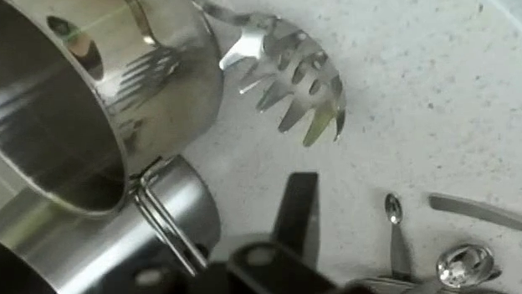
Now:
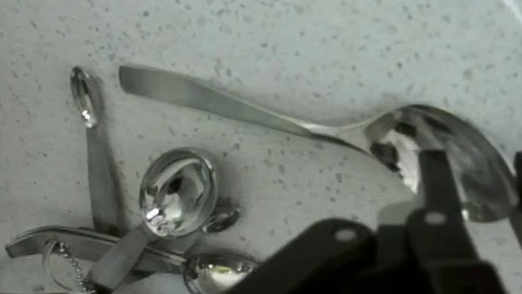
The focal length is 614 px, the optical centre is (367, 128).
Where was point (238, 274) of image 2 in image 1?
out of view
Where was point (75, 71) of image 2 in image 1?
[389, 195]
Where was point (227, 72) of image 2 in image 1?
[496, 199]
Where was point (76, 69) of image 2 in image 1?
[389, 194]
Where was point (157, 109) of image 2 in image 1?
[443, 214]
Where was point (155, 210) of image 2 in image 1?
[446, 271]
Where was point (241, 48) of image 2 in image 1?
[506, 188]
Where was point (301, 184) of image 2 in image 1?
out of view
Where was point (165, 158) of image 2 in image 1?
[456, 245]
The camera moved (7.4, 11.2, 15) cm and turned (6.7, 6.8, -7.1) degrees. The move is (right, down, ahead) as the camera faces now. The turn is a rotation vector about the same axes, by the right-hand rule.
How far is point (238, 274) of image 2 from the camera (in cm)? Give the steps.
Match in image 1: out of view, so can't triangulate
Depth ≈ 24.8 cm
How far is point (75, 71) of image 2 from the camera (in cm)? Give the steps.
Match in image 1: (389, 195)
Lens distortion: small
Without the rotation = (389, 195) rotated by (-6.7, -6.8, 7.1) degrees = (303, 267)
Disparity in x = 303 − 75 = 228 px
Pixels from centre = 303 − 367 = -64 px
Depth = (focal length × move right − pixels from centre × move ahead) / disparity = (614 × 7.4 − (-64) × 15) / 228 = (4543.6 − (-960)) / 228 = 5503.6 / 228 = 24.1 cm
